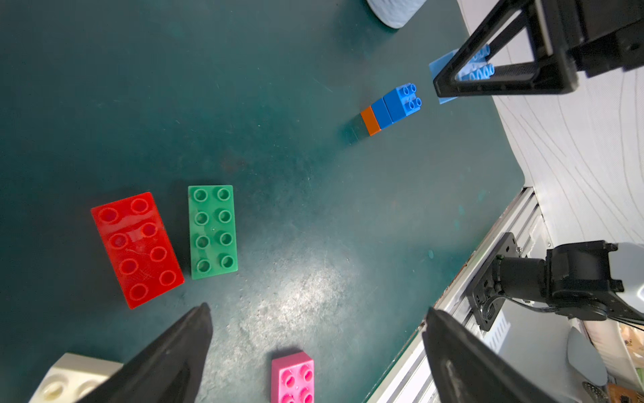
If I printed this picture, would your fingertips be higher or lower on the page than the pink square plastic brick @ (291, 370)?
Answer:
higher
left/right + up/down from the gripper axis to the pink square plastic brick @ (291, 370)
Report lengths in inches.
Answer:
left by 0.9 inches, down by 4.3 inches
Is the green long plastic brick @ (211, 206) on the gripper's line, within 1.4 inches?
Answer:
nope
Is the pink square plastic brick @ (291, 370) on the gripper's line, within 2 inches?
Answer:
nope
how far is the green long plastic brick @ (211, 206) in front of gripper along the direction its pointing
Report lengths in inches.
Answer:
3.4 inches
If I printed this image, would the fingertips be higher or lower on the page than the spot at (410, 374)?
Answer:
higher
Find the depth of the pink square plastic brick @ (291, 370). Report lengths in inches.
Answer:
7.1 inches
